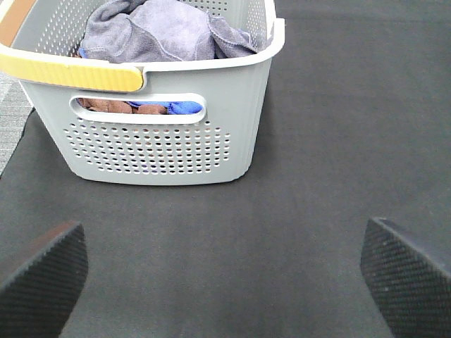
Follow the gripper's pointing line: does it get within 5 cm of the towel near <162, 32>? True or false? false
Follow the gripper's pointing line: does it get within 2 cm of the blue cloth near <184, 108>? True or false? false
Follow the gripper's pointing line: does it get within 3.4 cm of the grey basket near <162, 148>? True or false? false
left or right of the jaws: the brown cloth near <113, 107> left
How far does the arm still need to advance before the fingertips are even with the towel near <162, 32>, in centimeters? around 42.9 cm
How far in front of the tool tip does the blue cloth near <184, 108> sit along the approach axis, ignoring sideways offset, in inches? around 12.5 in
